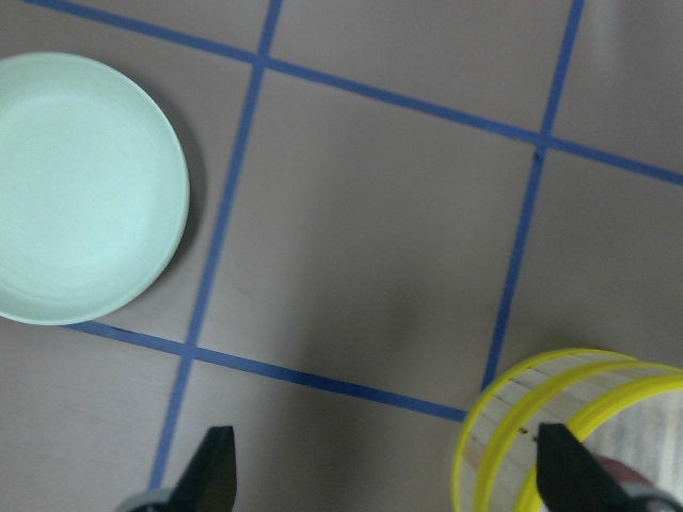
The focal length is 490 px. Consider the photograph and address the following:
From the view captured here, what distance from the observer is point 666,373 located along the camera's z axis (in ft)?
1.011

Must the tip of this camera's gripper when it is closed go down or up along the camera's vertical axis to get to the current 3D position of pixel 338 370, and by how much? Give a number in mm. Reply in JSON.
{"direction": "down", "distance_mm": 36}

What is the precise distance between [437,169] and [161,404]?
296mm

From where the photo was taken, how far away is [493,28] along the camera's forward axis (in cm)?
42.5

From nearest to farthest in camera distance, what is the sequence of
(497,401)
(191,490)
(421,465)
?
(191,490) < (497,401) < (421,465)

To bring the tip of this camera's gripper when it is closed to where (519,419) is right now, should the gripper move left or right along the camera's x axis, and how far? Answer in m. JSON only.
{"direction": "right", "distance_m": 0.107}

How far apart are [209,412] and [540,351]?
277 mm

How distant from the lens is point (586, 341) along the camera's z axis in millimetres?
417

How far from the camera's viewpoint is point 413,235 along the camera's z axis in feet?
1.352

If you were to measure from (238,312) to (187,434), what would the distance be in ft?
0.345

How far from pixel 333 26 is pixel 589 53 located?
0.735 ft

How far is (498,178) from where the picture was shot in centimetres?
41.9

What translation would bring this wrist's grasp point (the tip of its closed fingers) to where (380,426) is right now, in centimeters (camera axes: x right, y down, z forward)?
(1.6, 8.1, 24.3)

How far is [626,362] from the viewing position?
35.0 cm

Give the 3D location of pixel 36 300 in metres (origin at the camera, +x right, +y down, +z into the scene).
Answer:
(-0.239, 0.035, 0.381)

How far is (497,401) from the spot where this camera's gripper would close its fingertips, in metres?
0.249

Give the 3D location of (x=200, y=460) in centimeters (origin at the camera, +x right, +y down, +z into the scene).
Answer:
(-3.7, 5.2, 12.5)

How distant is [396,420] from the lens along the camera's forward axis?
40.4 centimetres

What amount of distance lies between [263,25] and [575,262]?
33.1 centimetres

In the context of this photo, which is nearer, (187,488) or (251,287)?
(187,488)

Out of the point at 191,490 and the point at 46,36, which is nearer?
the point at 191,490

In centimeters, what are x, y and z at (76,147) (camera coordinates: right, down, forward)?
(-21.6, -8.6, 39.4)

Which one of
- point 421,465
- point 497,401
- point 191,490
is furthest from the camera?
point 421,465

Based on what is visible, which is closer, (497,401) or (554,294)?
(497,401)

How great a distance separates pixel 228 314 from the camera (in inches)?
15.72

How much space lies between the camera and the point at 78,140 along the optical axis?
15.52 inches

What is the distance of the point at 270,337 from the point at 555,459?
0.292 m
